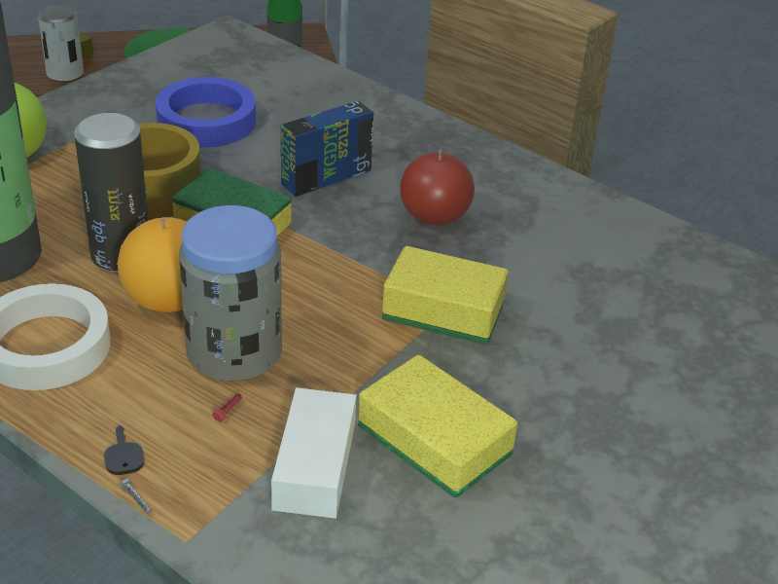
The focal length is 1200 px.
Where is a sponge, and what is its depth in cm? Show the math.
Position in the image: (437, 424)
Opposite edges: (379, 380), (495, 466)
Size in pixels = sqrt((495 - 379)^2 + (466 - 380)^2) = 144 px
Actual size: about 10.8 cm
Distance = focal length * actual size / size in pixels = 1200 * 10.8 / 144 = 90.0 cm
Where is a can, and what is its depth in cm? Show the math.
Position in the image: (111, 183)
Opposite edges: (104, 113), (121, 245)
Size in pixels = sqrt((121 - 104)^2 + (245 - 113)^2) = 133 px
Actual size: about 11.3 cm
Distance = focal length * actual size / size in pixels = 1200 * 11.3 / 133 = 102.0 cm
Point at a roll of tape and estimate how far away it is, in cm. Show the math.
Position in the image: (209, 93)
Opposite edges: (156, 111), (255, 111)
Size in pixels = 255 - 156 = 99 px
Actual size: about 10.0 cm
Distance = focal length * actual size / size in pixels = 1200 * 10.0 / 99 = 121.2 cm
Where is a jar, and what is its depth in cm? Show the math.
Position in the image: (231, 292)
Opposite edges: (228, 205), (232, 379)
Size in pixels = sqrt((232 - 228)^2 + (379 - 205)^2) = 174 px
Actual size: about 13.6 cm
Distance = focal length * actual size / size in pixels = 1200 * 13.6 / 174 = 93.8 cm
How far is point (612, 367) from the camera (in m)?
0.981
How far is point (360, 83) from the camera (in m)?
1.333
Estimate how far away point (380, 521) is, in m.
0.842
